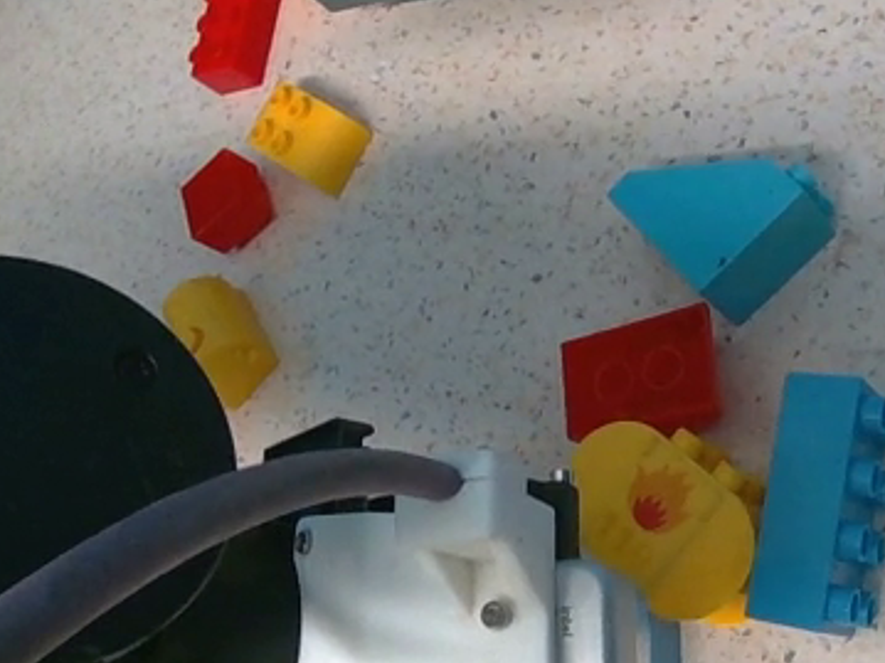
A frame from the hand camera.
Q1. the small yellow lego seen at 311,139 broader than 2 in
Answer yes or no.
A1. No

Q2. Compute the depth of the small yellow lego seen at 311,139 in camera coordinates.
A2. ~0.40 m

